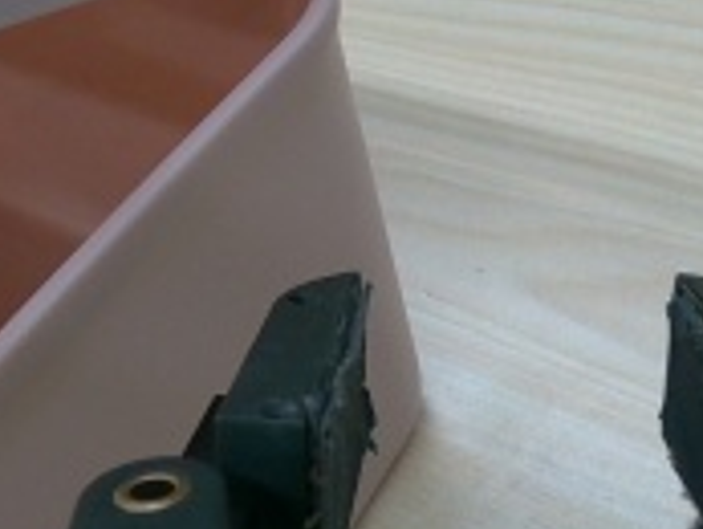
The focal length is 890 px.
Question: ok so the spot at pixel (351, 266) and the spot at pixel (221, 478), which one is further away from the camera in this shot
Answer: spot at pixel (351, 266)

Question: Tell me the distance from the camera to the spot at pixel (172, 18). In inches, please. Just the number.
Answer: 7

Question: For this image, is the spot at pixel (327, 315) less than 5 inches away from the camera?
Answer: Yes

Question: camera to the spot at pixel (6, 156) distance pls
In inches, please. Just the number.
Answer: 12

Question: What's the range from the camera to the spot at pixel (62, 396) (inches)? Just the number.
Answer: 4

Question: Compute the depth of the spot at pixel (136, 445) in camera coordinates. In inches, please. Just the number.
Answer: 4

